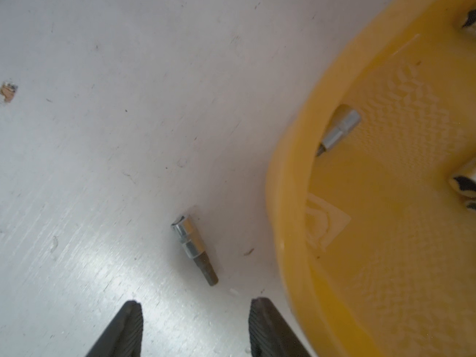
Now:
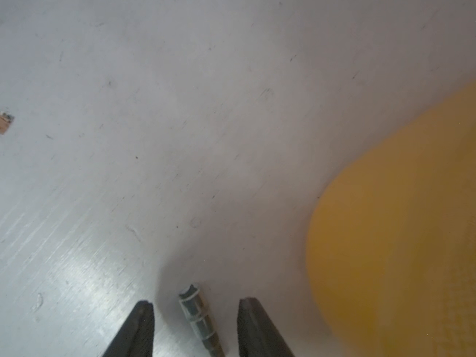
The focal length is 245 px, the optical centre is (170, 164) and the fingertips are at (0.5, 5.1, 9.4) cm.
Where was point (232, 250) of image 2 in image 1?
[215, 184]
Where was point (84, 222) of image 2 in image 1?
[86, 171]
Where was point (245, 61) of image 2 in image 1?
[215, 13]
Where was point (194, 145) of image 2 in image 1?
[175, 94]
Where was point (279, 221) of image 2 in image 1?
[255, 154]
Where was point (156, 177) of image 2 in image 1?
[144, 126]
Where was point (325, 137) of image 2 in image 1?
[291, 74]
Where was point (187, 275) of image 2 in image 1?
[178, 208]
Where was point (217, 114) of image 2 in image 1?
[194, 64]
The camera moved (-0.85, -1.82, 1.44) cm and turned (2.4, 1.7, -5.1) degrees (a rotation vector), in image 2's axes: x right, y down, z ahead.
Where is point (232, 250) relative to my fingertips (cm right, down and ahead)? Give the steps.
In image 1: (215, 184)
Lens distortion: small
Corrected for the turn = (215, 184) rotated by (-2.4, -1.7, 5.1) degrees = (205, 198)
Shift in y = 198 - 250 = -52 px
Pixels from centre = 198 - 164 = 34 px
Depth = (focal length * move down - pixels from centre * move ahead) / shift = (245 * (-1.82) - 34 * 1.44) / (-52) = (-445.9 - 48.96) / (-52) = -494.86 / (-52) = 9.5 cm
Right of the camera ~ 2.4 cm
Down from the camera ~ 3.1 cm
Offset = (right, down, depth) - fingertips = (2.4, 3.1, 9.5) - (0.5, 5.1, 9.4) = (1.9, -2.0, 0.1) cm
Between the fingers? maybe
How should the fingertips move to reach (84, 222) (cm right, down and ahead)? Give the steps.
In image 1: (86, 171)
Lens distortion: small, but non-square pixels can throw off triangulation
Depth ~ 10.2 cm
Right of the camera ~ -3.6 cm
Down from the camera ~ 2.2 cm
Offset = (right, down, depth) - fingertips = (-3.6, 2.2, 10.2) - (0.5, 5.1, 9.4) = (-4.1, -2.9, 0.8) cm
Between the fingers? no
